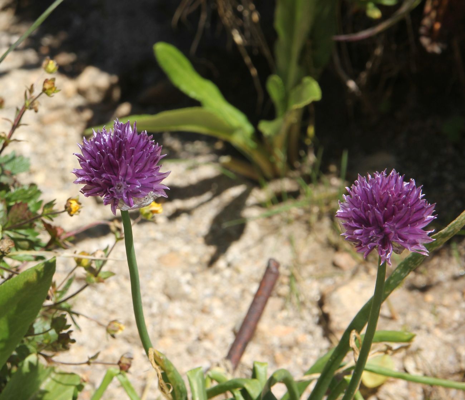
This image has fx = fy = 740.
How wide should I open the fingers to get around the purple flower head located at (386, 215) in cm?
The purple flower head located at (386, 215) is approximately 3.3 centimeters in width.
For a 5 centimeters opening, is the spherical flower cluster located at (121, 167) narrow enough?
yep
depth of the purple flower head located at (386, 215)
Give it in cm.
The camera is separated from the purple flower head located at (386, 215) by 24.8 centimeters.
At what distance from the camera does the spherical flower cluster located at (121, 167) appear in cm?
The spherical flower cluster located at (121, 167) appears at a camera distance of 24.9 centimeters.
